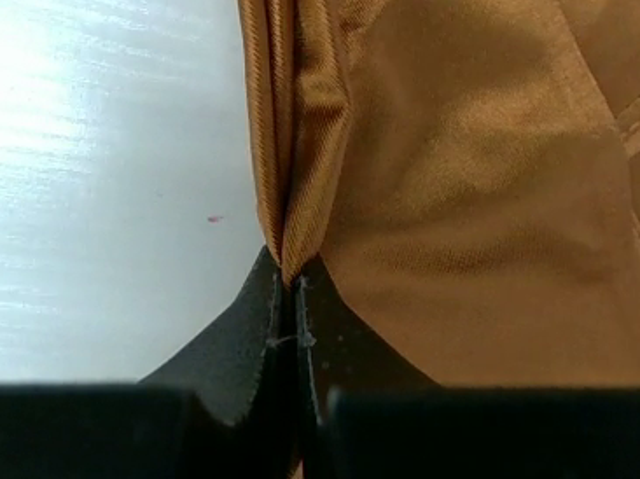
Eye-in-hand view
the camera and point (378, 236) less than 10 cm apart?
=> No.
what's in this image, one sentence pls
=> A close-up of dark gripper fingers pinching a fold of orange-brown fabric over a shiny white surface.
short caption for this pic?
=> Gripper pinching brown fabric
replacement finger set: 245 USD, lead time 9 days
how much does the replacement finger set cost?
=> The replacement finger set costs 245 USD.
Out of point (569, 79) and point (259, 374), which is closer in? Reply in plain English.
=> It looks like point (259, 374) is nearer.
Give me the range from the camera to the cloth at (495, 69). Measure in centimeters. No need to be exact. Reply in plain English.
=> Around 16 cm.
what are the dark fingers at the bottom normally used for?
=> Gripping and holding objects
